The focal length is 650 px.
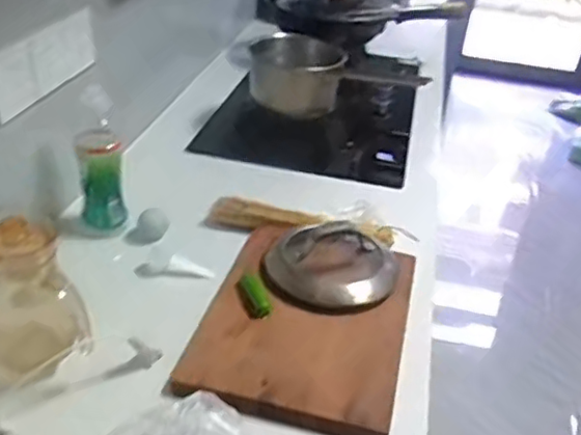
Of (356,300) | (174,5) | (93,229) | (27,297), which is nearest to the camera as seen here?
(27,297)

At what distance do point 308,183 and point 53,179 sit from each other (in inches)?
18.79

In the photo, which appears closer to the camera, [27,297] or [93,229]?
[27,297]

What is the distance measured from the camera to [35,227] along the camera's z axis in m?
0.742

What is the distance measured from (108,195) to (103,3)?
1.116ft

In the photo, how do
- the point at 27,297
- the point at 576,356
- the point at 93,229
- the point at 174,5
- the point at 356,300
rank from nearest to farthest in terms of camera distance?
the point at 27,297, the point at 356,300, the point at 93,229, the point at 174,5, the point at 576,356

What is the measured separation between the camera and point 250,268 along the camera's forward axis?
1055 mm

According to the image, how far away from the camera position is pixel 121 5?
5.318 ft

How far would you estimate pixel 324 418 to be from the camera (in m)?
0.728

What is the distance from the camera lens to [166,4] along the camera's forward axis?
1765 millimetres

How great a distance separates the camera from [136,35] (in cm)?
167.4

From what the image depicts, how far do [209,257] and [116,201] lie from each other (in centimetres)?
41.2

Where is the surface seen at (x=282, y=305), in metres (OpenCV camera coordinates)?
(-0.010, 0.117, 0.868)

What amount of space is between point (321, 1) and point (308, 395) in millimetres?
1269

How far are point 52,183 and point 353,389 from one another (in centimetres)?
55.7

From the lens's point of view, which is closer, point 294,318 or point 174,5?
point 294,318

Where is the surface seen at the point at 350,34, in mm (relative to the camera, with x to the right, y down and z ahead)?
(149, -454, 1633)

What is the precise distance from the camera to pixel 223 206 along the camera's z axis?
106.1 cm

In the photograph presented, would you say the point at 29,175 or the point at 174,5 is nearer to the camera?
the point at 29,175

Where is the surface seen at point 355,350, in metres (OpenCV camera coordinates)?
(0.082, 0.169, 0.825)

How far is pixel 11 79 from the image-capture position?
2.825 ft

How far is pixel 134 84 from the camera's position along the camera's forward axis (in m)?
1.635

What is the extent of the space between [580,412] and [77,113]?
67.18 inches
